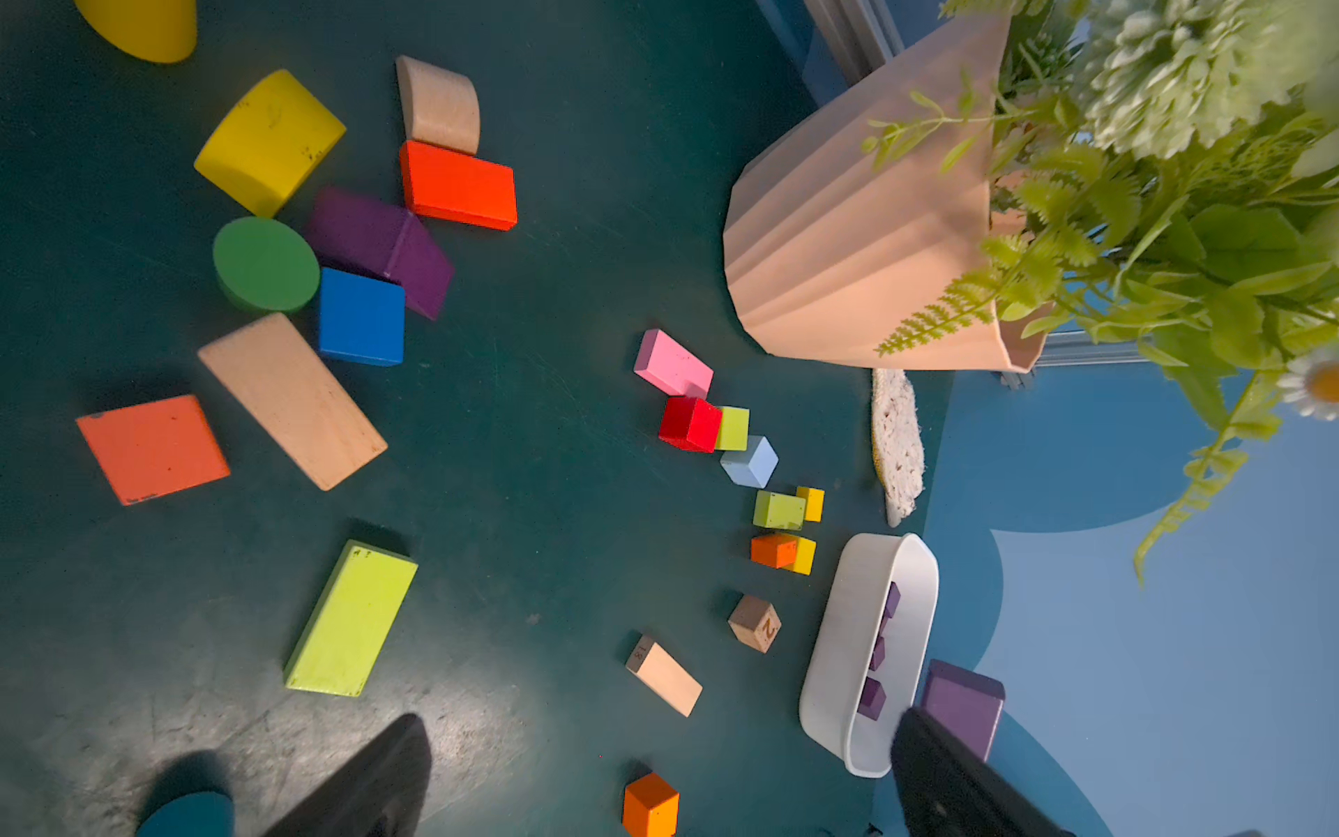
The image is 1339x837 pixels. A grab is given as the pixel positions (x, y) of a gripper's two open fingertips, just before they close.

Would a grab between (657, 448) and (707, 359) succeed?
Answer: Yes

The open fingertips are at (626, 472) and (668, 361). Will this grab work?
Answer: No

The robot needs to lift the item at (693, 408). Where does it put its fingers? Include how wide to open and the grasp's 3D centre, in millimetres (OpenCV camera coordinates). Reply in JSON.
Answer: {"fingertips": [[666, 458], [700, 351]], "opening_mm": 79, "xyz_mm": [18, -34, 340]}

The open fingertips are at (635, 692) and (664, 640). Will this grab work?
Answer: Yes

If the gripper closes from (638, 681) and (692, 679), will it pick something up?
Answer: No

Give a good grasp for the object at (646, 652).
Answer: [[644, 705], [677, 646]]

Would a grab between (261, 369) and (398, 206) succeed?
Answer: No

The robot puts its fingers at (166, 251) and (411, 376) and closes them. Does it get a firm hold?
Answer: Yes

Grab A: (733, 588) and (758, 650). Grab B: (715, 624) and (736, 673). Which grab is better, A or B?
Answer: A

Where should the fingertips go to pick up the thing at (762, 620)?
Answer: [[731, 647], [761, 594]]

